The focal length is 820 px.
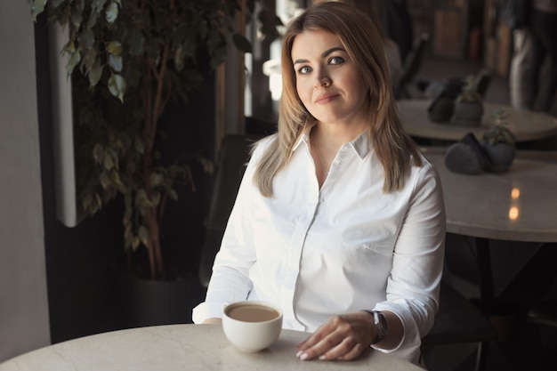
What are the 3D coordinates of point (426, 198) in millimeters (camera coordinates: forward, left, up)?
(1718, -312, -28)

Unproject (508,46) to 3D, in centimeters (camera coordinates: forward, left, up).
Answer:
(993, -280, 169)

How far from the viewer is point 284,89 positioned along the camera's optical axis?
6.09ft

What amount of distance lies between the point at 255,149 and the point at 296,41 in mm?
308

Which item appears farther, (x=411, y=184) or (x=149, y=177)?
(x=149, y=177)

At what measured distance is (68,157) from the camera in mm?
2658

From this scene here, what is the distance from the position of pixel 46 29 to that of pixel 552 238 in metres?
1.64

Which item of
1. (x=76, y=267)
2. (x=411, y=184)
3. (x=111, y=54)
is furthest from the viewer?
(x=76, y=267)

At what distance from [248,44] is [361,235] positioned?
1.32m

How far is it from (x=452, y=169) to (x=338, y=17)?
3.88ft

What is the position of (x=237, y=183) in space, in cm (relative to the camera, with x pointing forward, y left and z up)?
(287, 15, 1)

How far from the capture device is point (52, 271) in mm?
2760

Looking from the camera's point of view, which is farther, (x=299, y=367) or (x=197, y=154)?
(x=197, y=154)

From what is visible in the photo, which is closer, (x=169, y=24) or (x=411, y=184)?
(x=411, y=184)

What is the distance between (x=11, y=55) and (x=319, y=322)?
1270 millimetres

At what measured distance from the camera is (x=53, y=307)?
282cm

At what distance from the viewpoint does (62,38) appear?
2.54 m

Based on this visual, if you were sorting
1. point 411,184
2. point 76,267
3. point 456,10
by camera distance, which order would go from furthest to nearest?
point 456,10 → point 76,267 → point 411,184

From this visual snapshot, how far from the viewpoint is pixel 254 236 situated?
185 centimetres

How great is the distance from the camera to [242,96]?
3.45 m

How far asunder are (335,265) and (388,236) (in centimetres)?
13

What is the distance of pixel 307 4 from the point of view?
6133mm

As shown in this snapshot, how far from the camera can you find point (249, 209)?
1845 millimetres
